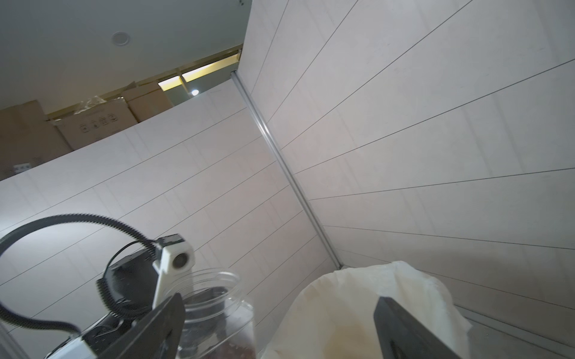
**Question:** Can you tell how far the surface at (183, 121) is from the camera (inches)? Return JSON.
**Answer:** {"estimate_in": 31.5}

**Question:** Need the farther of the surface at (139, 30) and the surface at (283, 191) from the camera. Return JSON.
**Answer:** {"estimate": "surface at (139, 30)"}

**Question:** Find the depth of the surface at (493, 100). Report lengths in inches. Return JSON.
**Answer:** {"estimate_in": 11.7}

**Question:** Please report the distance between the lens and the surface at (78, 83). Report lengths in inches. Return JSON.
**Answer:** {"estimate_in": 68.3}

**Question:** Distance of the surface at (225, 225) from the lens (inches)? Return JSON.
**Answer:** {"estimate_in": 32.5}

